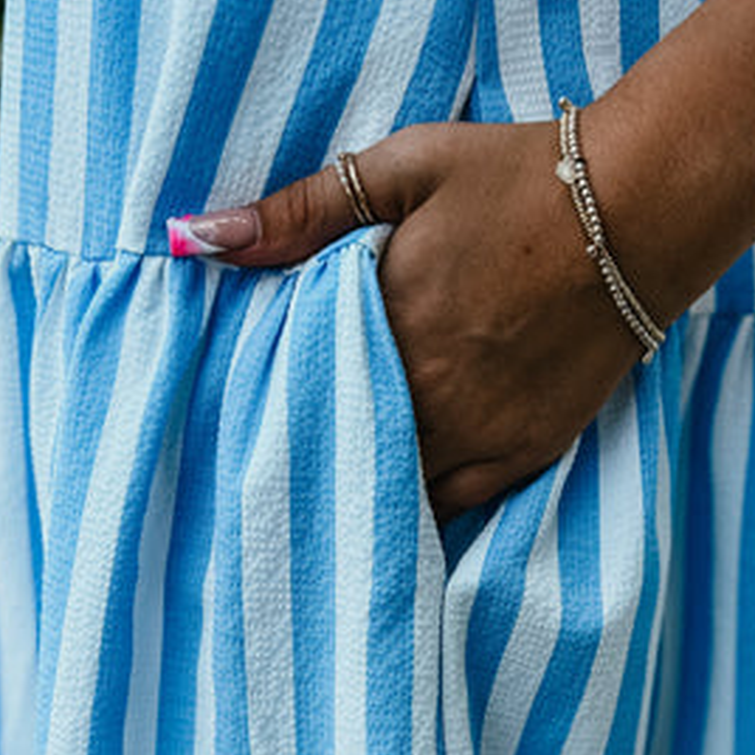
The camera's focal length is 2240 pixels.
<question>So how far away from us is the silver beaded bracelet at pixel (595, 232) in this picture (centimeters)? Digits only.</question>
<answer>48</answer>
